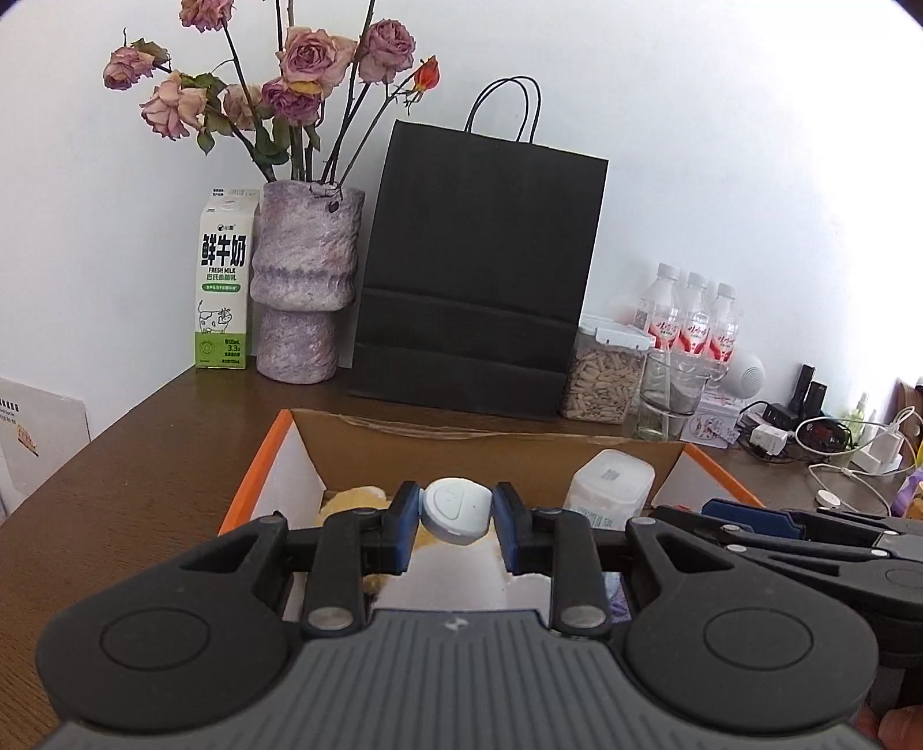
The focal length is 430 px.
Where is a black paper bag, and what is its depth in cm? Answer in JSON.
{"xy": [482, 240], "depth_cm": 45.8}
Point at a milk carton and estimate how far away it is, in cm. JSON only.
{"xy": [222, 269], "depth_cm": 45.8}
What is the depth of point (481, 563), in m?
0.17
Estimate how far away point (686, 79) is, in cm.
47.7
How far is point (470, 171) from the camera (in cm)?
43.8
